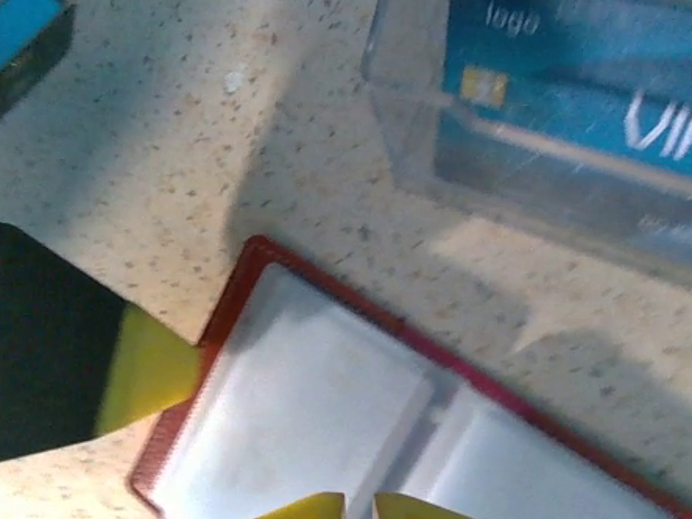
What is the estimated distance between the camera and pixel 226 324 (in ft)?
0.652

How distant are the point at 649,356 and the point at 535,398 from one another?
1.22 inches

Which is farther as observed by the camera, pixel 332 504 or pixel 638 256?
pixel 638 256

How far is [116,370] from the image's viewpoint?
15.4 cm

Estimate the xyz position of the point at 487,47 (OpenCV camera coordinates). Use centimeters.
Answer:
(3.2, -4.8, 14.1)

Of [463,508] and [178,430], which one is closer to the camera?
[463,508]

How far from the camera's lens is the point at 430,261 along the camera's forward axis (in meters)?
0.180

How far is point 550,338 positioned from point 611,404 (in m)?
0.023

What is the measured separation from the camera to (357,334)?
17.7 cm

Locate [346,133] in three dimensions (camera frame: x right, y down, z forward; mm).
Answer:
(0, -39, 193)

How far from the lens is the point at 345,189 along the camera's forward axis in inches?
7.56

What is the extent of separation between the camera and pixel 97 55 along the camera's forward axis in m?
0.238

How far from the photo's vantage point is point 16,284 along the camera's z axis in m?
0.142

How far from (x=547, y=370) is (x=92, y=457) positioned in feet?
0.562

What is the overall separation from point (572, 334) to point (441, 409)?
4.1cm

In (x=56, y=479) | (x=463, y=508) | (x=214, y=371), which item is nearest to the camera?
(x=463, y=508)

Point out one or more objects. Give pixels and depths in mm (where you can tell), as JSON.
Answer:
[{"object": "clear case", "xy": [412, 89]}, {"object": "blue card", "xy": [628, 105], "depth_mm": 131}]

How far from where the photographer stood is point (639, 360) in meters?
0.155
